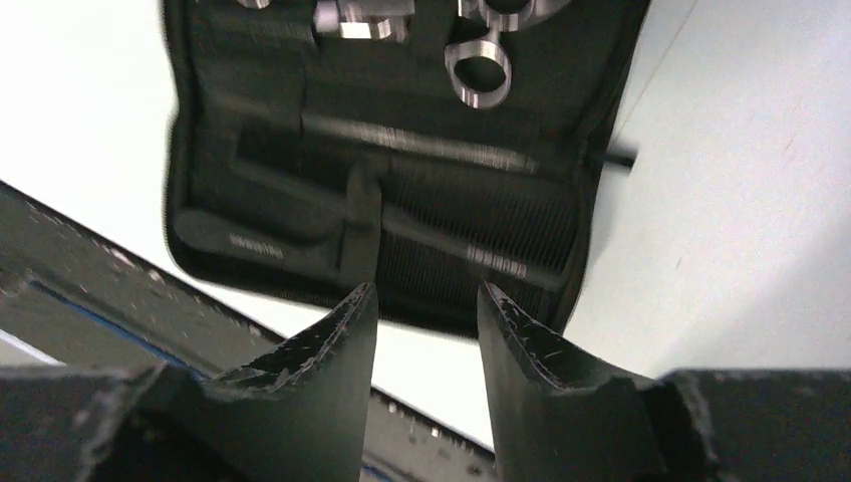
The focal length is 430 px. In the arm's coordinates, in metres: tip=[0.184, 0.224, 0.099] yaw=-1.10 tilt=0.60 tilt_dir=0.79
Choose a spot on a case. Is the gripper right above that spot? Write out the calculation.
Case: at (349, 181)
Going straight down, the gripper lands at: (458, 232)
Error right in the image: about -0.056 m
Error up in the image: about 0.024 m
Image right, in the arm's axes = (cos(yaw), sin(yaw)) = (cos(-1.10), sin(-1.10)) = (0.454, -0.891)
Image up, in the arm's axes = (-sin(yaw), cos(yaw)) = (0.891, 0.454)
Move = error right * image right + error up * image up = -0.056 * (0.454, -0.891) + 0.024 * (0.891, 0.454) = (-0.004, 0.061) m
Target = tip + move = (0.184, 0.224) + (-0.004, 0.061) = (0.180, 0.285) m
Distance to move = sqrt((-0.004)^2 + 0.061^2) = 0.061 m
Lined up (within 0.02 m)? 0.061 >= 0.02, so no
